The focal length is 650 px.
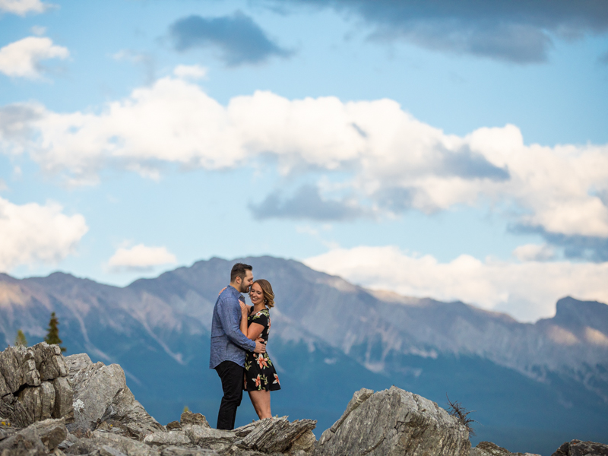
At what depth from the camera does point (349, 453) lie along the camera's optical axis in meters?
16.4

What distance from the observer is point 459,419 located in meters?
19.5

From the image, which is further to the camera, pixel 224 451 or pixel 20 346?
pixel 20 346

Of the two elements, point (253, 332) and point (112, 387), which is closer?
point (253, 332)

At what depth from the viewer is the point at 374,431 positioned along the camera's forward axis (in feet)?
54.2

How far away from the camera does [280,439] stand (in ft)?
53.4

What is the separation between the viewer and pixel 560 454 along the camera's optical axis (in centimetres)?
1859

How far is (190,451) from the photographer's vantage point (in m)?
14.4

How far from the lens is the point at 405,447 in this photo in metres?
16.0

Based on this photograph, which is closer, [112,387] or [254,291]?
[254,291]

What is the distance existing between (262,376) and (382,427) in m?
3.30

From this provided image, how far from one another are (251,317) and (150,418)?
5.80 m

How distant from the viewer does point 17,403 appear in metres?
17.5

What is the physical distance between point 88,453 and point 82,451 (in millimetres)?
322

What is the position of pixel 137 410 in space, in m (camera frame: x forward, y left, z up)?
(19.82, 5.09, -5.58)

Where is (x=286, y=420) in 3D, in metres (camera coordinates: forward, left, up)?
(16.54, 0.44, -4.91)

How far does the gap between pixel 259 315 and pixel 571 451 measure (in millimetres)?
9799

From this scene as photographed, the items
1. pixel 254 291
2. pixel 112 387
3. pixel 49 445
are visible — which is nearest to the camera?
pixel 49 445

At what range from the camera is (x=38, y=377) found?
1799 cm

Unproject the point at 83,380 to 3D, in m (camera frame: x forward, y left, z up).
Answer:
(20.04, 6.85, -4.73)

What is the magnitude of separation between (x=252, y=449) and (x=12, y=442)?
18.1ft

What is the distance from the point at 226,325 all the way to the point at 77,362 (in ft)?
25.8

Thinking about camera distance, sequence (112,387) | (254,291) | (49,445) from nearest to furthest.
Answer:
(49,445)
(254,291)
(112,387)
